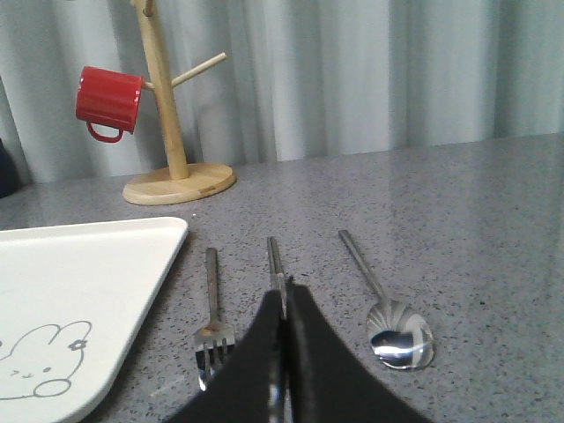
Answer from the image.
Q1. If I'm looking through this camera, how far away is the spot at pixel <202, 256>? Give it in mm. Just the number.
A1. 391

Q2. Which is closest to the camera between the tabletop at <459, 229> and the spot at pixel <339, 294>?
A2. spot at pixel <339, 294>

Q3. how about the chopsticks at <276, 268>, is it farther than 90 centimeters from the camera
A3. no

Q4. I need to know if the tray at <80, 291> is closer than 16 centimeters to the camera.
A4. no

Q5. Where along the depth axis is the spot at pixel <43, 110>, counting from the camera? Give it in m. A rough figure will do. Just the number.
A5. 0.66

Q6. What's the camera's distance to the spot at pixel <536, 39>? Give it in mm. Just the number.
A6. 617

